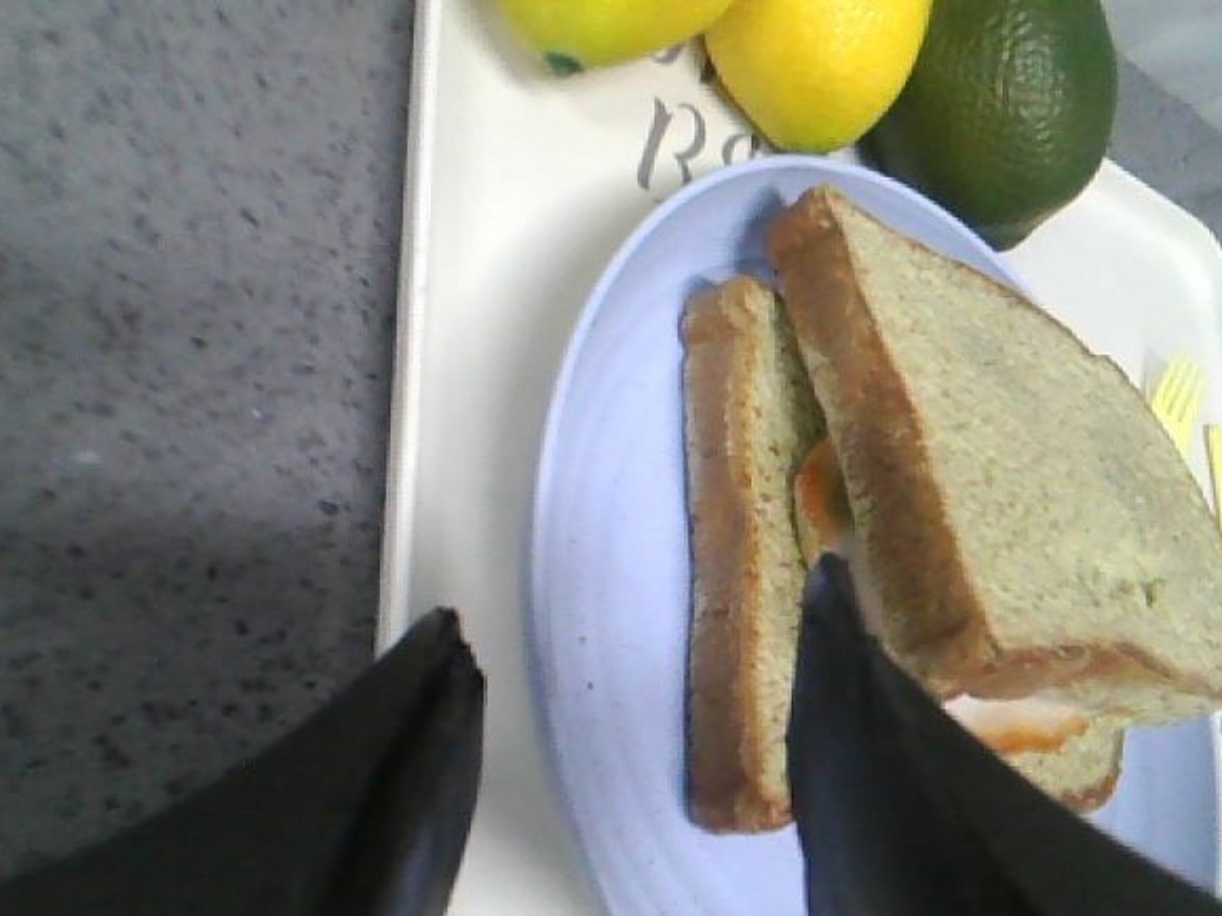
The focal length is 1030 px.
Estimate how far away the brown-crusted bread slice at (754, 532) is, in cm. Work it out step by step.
True size ≈ 11.4 cm
Edges: (751, 279), (758, 828)
Size in the image = √((758 - 751)² + (828 - 279)²) = 549 px
Distance = focal length · true size / size in the image = 1030 · 11.4 / 549 = 21.4 cm
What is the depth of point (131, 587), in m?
0.167
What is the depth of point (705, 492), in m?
0.219
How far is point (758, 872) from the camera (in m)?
0.218
